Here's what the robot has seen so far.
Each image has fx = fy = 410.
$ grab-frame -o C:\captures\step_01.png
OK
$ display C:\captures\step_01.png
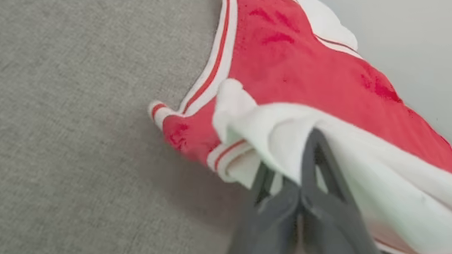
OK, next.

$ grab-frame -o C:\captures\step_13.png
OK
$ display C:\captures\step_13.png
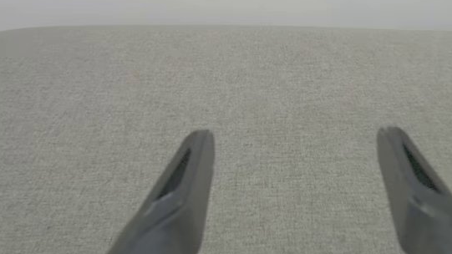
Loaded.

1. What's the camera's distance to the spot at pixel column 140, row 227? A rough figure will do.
8 cm.
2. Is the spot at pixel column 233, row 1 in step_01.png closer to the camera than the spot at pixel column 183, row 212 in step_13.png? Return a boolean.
False
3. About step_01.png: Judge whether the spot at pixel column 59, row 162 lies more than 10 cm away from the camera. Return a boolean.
True
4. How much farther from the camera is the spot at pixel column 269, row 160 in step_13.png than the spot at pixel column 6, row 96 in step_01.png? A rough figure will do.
8 cm.
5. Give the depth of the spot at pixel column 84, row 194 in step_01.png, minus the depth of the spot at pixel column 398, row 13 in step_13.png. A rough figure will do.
-41 cm.
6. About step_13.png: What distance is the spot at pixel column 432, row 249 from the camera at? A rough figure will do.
7 cm.
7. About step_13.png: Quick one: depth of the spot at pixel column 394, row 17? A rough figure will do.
60 cm.
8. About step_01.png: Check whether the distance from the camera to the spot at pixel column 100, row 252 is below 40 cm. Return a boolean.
True
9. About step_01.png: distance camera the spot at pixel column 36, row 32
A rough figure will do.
22 cm.
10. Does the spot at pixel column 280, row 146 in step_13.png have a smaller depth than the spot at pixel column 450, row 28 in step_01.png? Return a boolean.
True
